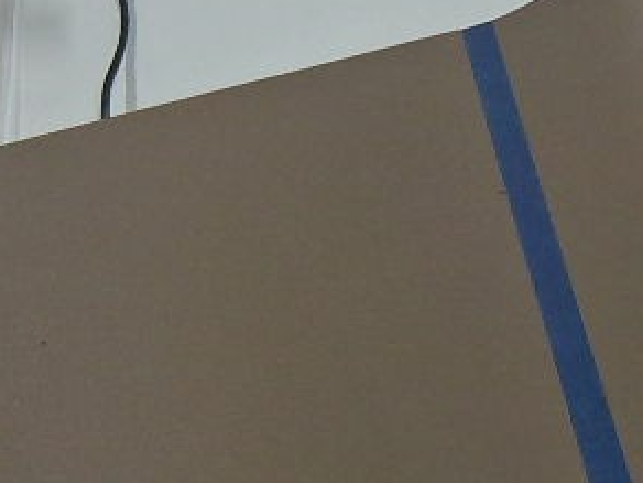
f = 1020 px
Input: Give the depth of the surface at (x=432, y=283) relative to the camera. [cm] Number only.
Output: 28.3
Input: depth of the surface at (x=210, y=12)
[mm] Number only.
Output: 503
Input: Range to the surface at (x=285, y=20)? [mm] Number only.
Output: 489
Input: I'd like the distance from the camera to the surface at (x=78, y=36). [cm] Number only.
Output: 51.5
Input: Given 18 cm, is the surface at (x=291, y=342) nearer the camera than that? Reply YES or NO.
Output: NO
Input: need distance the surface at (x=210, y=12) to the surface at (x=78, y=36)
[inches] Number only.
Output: 2.6
